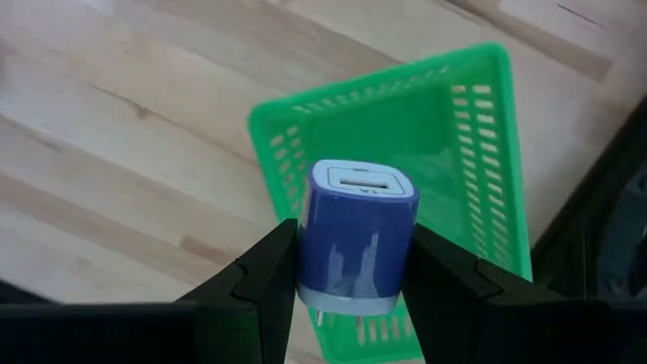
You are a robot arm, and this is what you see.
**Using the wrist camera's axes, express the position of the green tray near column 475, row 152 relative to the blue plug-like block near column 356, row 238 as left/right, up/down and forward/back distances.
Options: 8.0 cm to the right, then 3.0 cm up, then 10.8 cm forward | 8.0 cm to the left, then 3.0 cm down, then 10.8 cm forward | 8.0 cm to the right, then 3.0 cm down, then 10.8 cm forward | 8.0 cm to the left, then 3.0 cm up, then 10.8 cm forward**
8.0 cm to the right, then 3.0 cm up, then 10.8 cm forward

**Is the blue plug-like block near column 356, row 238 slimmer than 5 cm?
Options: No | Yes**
Yes

